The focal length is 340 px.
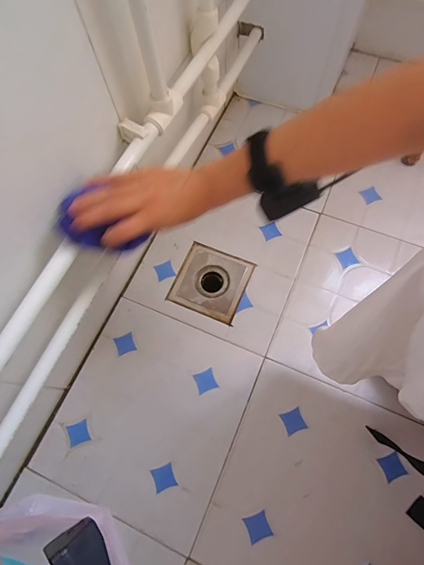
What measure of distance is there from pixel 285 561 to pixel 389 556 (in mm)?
141

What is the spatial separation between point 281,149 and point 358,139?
0.227 ft

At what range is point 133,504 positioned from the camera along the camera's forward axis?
0.483 metres

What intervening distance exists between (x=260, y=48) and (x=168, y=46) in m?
0.265

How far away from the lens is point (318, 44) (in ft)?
2.024

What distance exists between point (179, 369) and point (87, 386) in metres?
0.150

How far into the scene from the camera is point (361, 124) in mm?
273

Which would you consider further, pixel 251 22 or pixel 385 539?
pixel 251 22

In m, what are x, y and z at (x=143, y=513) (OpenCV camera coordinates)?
(-0.097, 0.329, 0.479)

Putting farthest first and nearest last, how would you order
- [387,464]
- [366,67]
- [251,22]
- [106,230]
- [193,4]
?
[366,67] > [251,22] > [387,464] > [193,4] > [106,230]

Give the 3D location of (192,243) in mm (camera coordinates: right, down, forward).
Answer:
(-37, -75, 639)

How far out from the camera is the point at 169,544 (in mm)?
467

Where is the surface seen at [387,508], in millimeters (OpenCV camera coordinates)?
(248, 319, 475)

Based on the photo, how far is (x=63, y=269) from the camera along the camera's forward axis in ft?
1.132

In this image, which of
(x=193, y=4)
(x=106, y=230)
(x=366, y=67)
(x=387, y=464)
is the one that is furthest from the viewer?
(x=366, y=67)

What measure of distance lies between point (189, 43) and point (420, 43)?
1.853 ft

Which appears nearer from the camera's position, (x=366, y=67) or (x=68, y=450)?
(x=68, y=450)

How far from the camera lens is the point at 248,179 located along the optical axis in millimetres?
344

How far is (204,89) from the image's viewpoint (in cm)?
54.5

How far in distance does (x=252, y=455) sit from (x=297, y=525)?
0.346 feet

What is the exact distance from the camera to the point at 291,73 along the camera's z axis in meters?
0.675

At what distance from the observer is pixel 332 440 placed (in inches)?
20.01

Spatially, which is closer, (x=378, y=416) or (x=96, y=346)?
(x=378, y=416)
